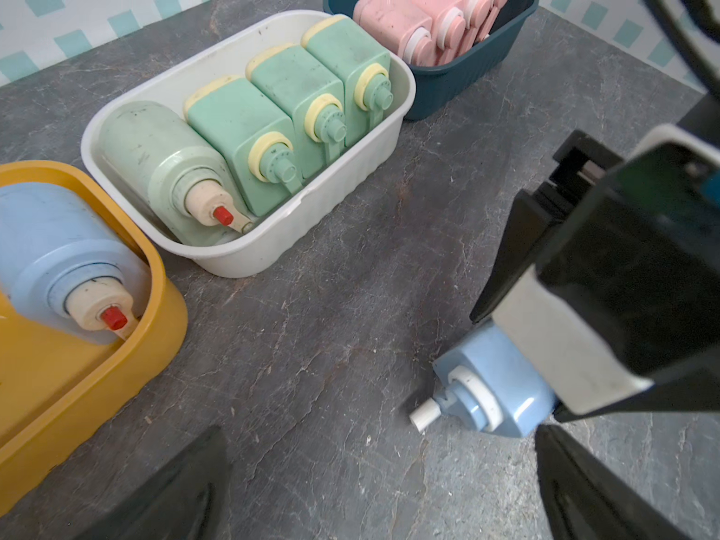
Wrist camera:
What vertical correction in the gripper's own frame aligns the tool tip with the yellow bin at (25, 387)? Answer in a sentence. The up/down offset of the yellow bin at (25, 387) from the tool axis, in the tool frame, is 6.9 centimeters down.
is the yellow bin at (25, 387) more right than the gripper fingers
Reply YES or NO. NO
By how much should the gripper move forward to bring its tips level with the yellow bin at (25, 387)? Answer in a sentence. The yellow bin at (25, 387) lies ahead of the gripper tips, along the gripper axis, by 8.8 centimeters.
